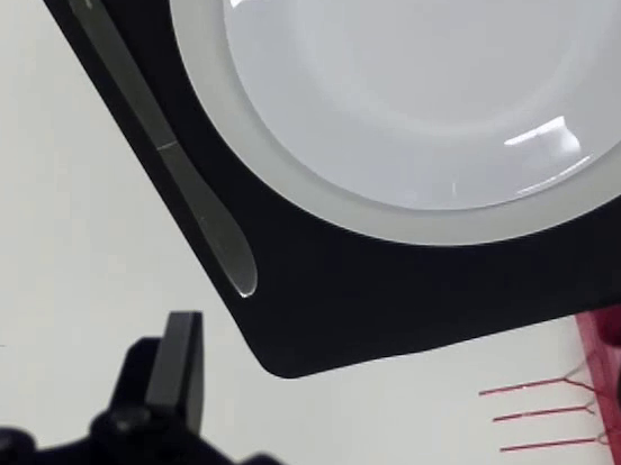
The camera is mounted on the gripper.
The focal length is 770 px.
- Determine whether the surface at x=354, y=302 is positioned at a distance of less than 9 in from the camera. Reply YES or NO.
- NO
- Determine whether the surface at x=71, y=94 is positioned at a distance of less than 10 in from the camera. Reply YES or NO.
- NO
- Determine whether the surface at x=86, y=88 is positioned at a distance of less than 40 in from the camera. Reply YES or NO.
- YES
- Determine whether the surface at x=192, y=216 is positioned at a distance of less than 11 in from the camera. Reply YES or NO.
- NO
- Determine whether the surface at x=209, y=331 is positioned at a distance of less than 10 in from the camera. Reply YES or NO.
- NO
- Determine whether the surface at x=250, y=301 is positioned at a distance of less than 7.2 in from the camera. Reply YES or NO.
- NO
